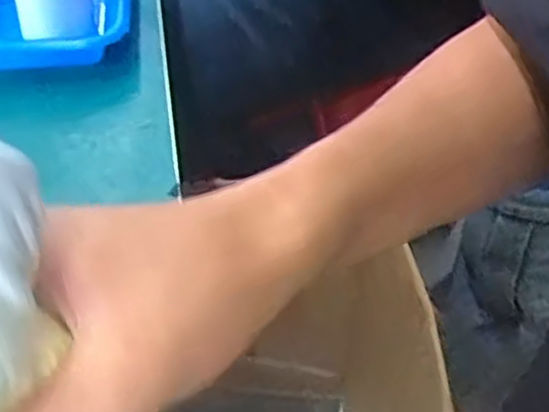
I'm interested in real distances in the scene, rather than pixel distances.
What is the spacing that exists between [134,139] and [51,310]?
0.900ft

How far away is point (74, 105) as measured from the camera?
0.488 m

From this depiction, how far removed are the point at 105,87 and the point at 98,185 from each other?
0.102 m

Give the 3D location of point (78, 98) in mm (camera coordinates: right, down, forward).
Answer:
(-122, -67, 493)

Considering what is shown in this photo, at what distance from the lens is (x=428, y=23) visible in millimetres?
1041

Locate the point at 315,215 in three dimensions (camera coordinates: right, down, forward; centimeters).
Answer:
(1.3, 0.3, 25.2)

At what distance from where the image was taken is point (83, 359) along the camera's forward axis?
0.642 feet

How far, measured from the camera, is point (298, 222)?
0.818 ft

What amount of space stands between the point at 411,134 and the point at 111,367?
0.167 meters

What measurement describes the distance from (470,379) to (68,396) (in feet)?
2.973

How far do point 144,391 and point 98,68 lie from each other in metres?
0.356

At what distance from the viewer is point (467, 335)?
99.0cm

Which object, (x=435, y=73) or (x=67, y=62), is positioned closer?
(x=435, y=73)

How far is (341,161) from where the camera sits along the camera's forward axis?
0.908ft

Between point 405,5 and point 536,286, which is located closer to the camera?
point 536,286

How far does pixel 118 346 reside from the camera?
197mm

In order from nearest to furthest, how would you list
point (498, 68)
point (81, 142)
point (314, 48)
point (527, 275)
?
point (498, 68) → point (81, 142) → point (527, 275) → point (314, 48)

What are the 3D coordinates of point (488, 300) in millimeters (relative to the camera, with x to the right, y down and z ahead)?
(244, 109, 927)

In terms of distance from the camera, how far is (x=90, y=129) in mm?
473

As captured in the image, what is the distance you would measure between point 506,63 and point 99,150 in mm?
228

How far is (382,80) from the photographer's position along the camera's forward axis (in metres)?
1.036

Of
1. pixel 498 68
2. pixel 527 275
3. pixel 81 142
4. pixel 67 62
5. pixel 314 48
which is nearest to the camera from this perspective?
pixel 498 68

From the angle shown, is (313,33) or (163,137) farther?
(313,33)
